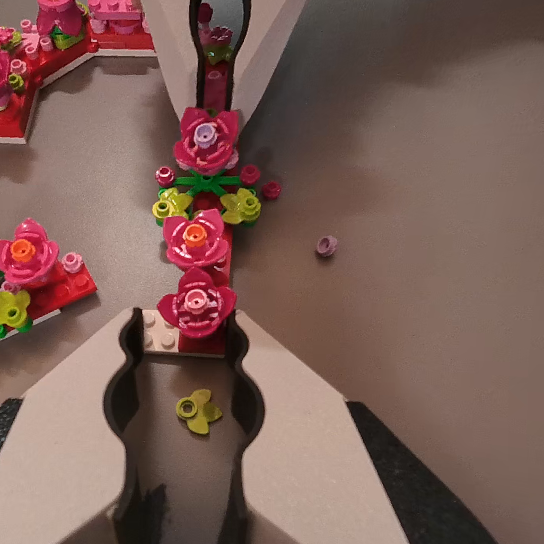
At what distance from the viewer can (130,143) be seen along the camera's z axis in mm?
195

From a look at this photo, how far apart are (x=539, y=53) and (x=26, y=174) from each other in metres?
0.239

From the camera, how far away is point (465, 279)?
18.2 centimetres

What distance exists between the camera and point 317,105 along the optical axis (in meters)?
0.219

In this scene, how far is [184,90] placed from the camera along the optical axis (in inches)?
6.28

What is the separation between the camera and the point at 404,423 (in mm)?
149

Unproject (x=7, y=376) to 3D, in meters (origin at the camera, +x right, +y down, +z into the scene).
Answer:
(-0.095, 0.037, 0.133)

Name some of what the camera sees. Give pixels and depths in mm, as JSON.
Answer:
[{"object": "grey bench", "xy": [470, 289], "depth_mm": 180}]

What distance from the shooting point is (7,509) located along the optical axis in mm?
56

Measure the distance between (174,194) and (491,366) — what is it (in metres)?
0.128

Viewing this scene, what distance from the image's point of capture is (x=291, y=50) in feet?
0.773

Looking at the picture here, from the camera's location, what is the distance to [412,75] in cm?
23.6

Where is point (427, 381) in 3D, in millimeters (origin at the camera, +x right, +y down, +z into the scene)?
(51, 40, 158)
